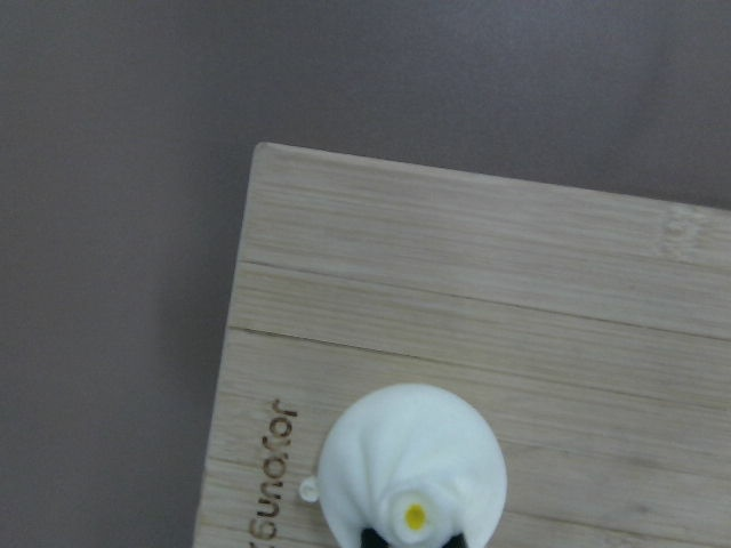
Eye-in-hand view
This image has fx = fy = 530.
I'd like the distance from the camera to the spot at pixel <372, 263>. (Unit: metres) Approx. 0.180 metres
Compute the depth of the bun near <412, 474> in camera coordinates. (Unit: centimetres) Approx. 14.4 centimetres
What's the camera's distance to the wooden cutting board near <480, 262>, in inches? Approx. 7.0 inches
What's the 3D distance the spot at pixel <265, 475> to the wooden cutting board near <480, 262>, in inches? Approx. 4.1 inches
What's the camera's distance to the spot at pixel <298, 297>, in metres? Approx. 0.180 metres
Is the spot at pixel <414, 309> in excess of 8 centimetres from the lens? Yes
